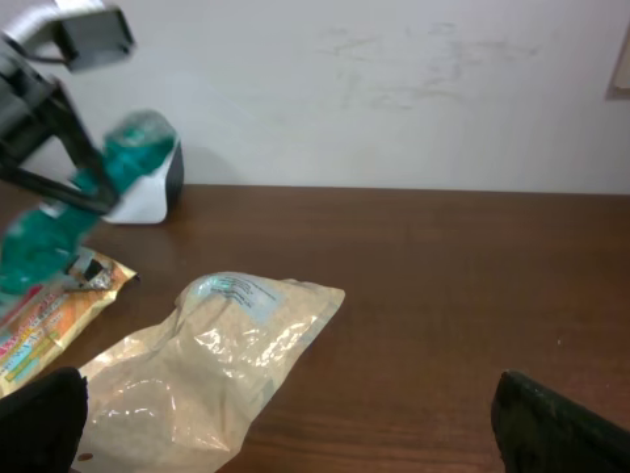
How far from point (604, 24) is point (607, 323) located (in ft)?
1.153

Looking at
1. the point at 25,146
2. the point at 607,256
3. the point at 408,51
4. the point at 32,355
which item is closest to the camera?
the point at 25,146

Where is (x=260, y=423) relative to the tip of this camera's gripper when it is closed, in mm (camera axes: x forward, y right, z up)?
(188, -30, -91)

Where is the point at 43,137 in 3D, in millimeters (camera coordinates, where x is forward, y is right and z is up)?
(243, -162, 59)

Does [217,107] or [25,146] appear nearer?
[25,146]

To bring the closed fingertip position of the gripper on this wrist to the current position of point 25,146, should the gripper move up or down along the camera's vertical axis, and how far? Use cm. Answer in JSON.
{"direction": "up", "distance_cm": 8.7}

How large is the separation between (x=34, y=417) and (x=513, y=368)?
0.333 metres

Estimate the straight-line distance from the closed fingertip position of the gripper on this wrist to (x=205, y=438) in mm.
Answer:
174

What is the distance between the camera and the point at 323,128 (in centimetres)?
58.6

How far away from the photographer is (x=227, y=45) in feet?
1.763

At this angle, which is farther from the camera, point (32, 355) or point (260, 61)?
point (260, 61)

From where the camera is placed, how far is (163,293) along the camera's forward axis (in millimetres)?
406

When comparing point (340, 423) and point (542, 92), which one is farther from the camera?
point (542, 92)

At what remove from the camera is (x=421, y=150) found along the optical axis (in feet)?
1.947

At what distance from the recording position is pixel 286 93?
22.22 inches

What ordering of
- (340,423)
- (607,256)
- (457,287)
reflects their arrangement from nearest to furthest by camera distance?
(340,423), (457,287), (607,256)

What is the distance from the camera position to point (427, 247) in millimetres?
483

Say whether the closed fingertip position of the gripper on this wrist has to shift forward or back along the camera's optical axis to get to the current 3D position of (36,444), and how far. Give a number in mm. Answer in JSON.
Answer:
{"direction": "back", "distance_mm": 20}

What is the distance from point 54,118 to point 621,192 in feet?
2.234

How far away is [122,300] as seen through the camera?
397 millimetres

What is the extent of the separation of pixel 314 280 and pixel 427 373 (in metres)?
0.146

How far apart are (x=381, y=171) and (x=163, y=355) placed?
423mm

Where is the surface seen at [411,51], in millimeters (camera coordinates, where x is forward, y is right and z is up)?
(530, 118, 227)

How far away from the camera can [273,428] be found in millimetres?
281

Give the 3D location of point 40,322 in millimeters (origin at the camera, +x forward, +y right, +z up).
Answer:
(332, -224, -70)

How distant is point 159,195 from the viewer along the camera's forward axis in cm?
50.1

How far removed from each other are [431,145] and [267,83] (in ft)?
0.775
